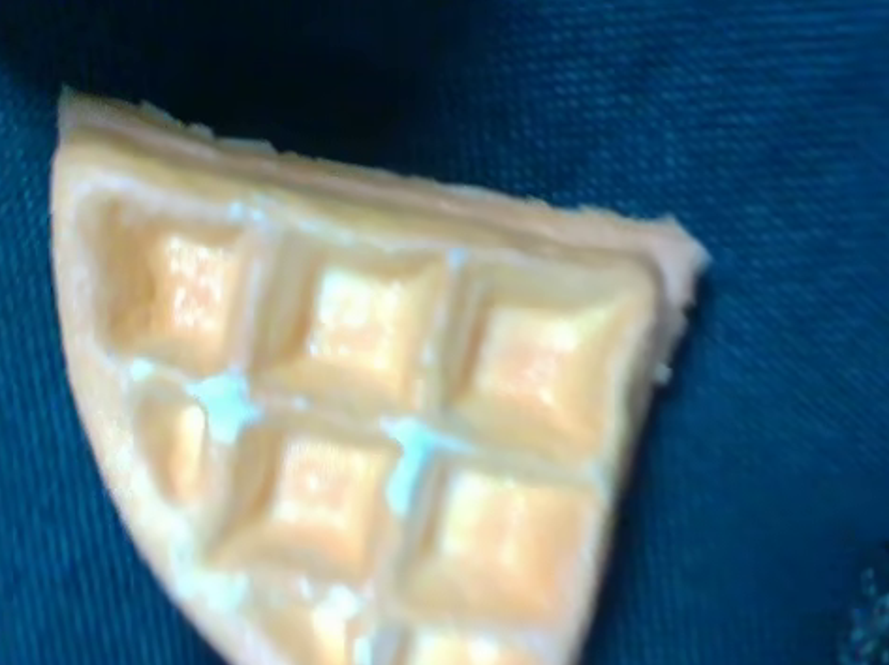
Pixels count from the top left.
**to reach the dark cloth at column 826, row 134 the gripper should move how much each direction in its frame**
right by 2.4 inches; up by 1.5 inches; forward by 2.3 inches

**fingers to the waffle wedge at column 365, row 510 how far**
1.0 inches

